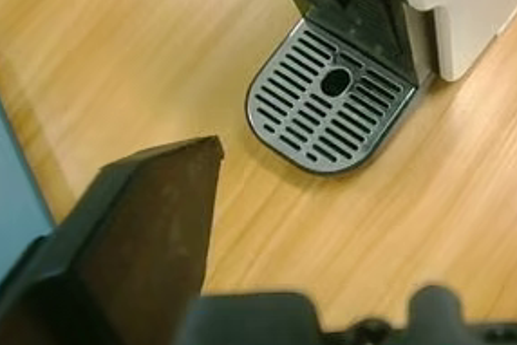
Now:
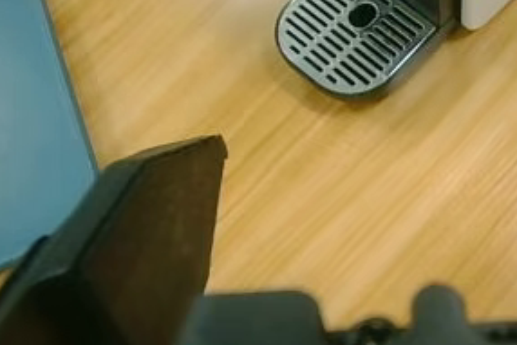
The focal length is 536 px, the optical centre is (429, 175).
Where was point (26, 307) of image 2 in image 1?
on the gripper
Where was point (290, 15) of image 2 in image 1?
[259, 91]
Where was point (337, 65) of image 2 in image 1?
[315, 141]
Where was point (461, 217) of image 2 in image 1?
[466, 285]
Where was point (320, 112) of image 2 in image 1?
[304, 188]
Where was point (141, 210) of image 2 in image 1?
on the gripper
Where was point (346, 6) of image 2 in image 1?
[317, 74]
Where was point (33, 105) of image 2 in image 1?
[2, 213]
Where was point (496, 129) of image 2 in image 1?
[491, 184]
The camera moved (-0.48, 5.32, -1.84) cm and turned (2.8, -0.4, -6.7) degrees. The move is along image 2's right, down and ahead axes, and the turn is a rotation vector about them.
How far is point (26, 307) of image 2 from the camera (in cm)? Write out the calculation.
Same point in image 1: it moves with the camera, so can't triangulate
Depth: about 7.0 cm
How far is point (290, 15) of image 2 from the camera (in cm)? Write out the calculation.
Same point in image 1: (259, 91)
Lens distortion: small
Corrected for the turn = (259, 91) rotated by (-2.8, 0.4, 6.7) degrees = (274, 99)
Shift in y = 99 - 15 = 84 px
Pixels from centre = 99 - 175 = -76 px
Depth = (focal length * move down - pixels from centre * move ahead) / shift = (536 * 5.32 - (-76) * (-1.84)) / 84 = (2851.52 - 139.84) / 84 = 2711.68 / 84 = 32.3 cm
